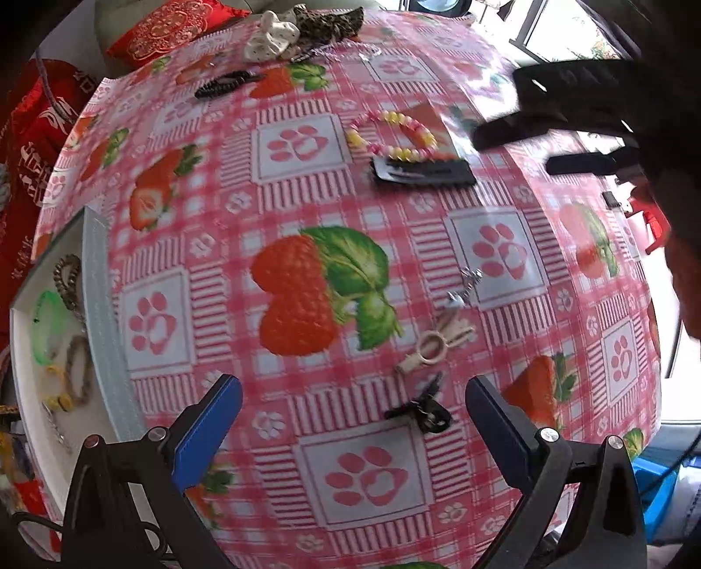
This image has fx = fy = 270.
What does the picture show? A gripper is held over a table with a strawberry-patterned cloth, where small accessories and a tray of bracelets are laid out.
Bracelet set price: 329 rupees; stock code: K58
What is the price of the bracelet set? The bracelet set costs 329 rupees.
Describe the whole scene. A table is covered with a pink and white checked cloth printed with strawberries and paw prints. Hair accessories and small trinkets are scattered over it, and a pale tray at the left holds several bracelets. Dark gripper fingers with blue pads reach in from the bottom, and another dark device shows at the upper right.
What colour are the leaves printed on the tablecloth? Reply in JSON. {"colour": "green"}
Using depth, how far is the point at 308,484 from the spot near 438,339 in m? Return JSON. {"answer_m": 0.120}
